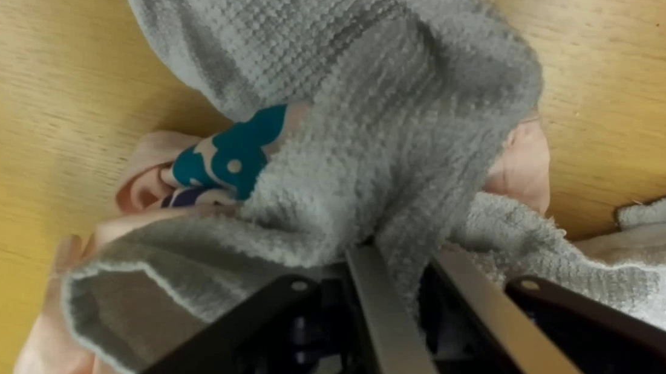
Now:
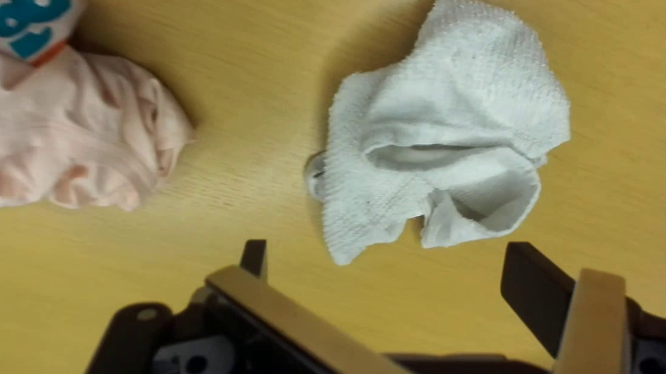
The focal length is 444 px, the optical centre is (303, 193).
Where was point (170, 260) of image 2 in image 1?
out of view
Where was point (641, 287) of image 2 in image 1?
out of view
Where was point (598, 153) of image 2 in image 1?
out of view
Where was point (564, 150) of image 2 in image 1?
out of view
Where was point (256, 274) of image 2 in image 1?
on the gripper
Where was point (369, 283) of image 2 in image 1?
out of view
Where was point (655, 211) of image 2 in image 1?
out of view
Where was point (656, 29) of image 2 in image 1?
out of view
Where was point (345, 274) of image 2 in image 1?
out of view
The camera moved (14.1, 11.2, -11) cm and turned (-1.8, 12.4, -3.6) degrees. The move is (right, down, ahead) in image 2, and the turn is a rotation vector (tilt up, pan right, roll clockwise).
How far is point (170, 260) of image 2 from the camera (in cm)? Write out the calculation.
In image 1: out of view, so can't triangulate
Depth: about 41.9 cm
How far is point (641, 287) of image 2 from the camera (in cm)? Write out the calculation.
In image 1: out of view, so can't triangulate
Depth: about 43.4 cm
